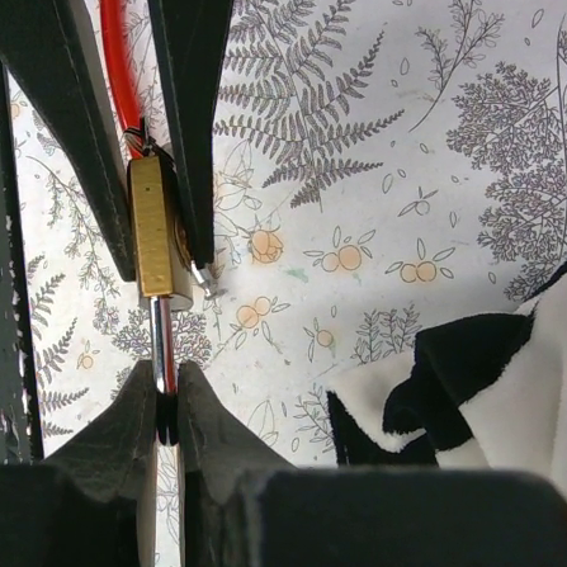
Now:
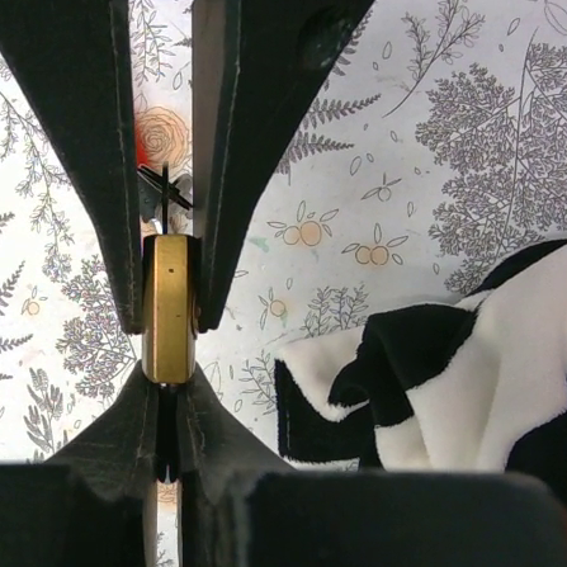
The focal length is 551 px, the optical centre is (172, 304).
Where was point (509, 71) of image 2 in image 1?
[540, 63]
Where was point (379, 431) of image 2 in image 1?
[440, 457]
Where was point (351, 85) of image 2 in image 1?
[373, 106]
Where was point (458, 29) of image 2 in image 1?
[477, 32]
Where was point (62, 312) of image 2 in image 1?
[114, 363]
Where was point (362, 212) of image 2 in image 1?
[401, 229]
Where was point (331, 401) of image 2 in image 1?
[386, 429]
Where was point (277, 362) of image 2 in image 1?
[328, 393]
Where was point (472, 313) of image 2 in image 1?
[528, 317]
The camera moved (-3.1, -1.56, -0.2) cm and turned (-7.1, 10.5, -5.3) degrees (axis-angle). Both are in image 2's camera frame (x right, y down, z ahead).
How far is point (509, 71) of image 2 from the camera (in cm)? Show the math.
In image 1: (540, 63)
Lens distortion: too large to triangulate
Estimated depth ≈ 26.8 cm
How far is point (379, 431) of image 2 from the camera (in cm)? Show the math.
In image 1: (440, 457)
Lens distortion: small
Without the rotation = (440, 457) rotated by (7.1, -10.5, 5.3) degrees = (308, 395)
Shift in x = 308 - 379 = -71 px
Pixels from centre = 308 - 172 = 136 px
Depth = (focal length × move right - pixels from centre × move ahead) / shift = (551 × (-3.1) - 136 × (-0.2)) / (-71) = (-1708.1 - (-27.2)) / (-71) = -1680.9 / (-71) = 23.7 cm
